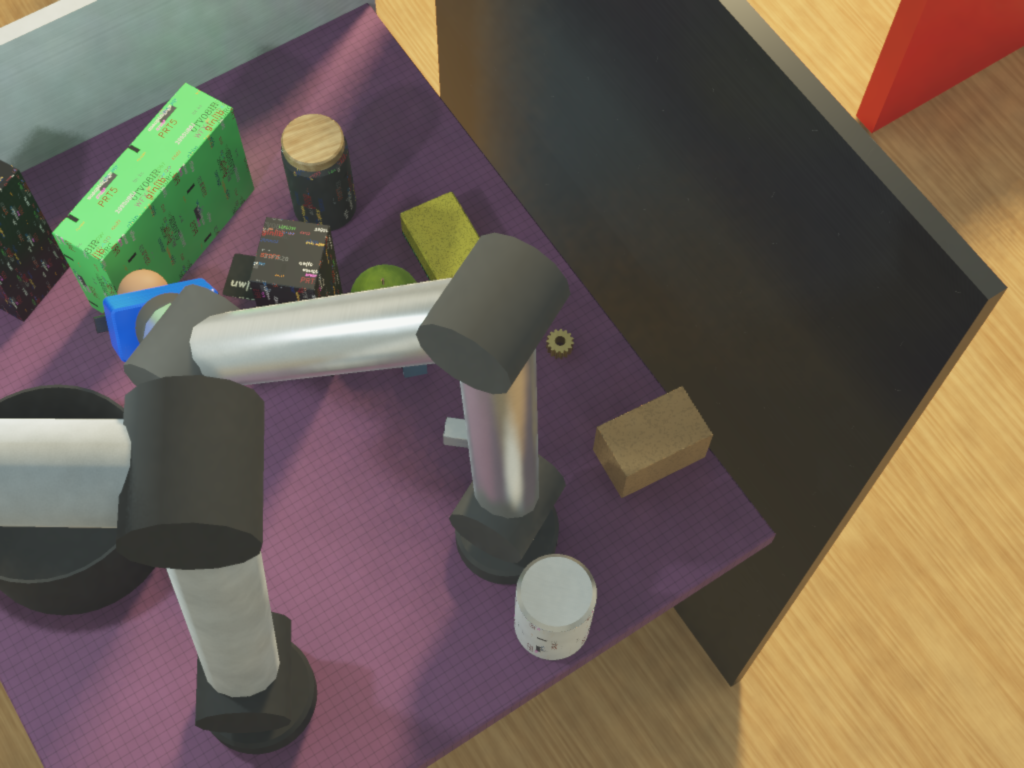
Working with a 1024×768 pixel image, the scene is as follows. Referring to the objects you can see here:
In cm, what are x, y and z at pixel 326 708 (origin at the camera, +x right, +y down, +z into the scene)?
(-17.8, 31.1, 135.0)

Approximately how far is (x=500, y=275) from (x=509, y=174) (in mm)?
958

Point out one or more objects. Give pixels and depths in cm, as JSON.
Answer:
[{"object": "can", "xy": [554, 606], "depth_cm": 128.3}, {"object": "box", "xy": [159, 198], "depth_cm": 142.1}]

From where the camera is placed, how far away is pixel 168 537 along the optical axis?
802 millimetres

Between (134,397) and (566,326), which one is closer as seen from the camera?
(134,397)

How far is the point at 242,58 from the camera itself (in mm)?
1667

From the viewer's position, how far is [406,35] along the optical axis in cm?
279.5

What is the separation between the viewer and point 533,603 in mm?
1284

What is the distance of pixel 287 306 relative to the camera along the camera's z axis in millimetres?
1096

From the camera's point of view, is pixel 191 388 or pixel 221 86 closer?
pixel 191 388

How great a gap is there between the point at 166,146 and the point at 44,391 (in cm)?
27.9

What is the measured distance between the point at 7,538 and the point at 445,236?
1.802ft

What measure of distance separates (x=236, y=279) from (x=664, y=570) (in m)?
0.563

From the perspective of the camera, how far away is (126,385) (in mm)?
1493

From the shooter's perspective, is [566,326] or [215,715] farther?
[566,326]

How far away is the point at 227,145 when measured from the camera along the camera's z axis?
1.491 meters

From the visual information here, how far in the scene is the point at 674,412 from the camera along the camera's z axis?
1.422 metres

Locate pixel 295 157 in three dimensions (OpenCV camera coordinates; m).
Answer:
(-0.224, -0.235, 1.459)
